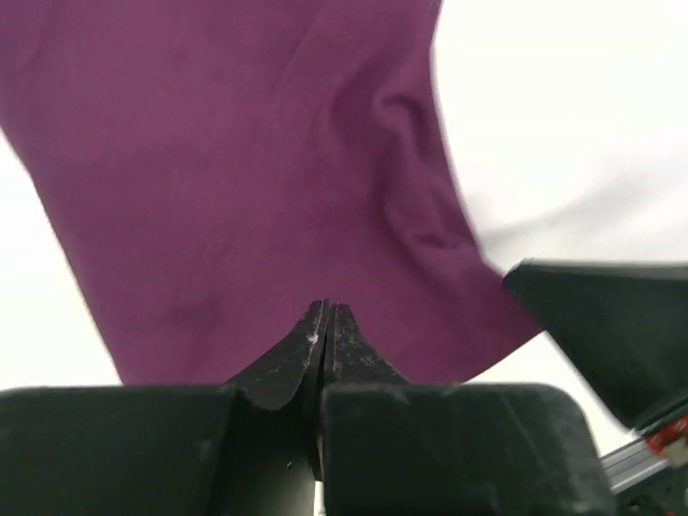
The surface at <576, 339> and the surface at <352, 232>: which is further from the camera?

The surface at <352, 232>

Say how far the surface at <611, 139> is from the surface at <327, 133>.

About 0.259 m

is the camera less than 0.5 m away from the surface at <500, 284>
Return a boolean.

True

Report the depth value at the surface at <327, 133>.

About 0.221 m

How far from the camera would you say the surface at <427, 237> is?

About 0.234 m

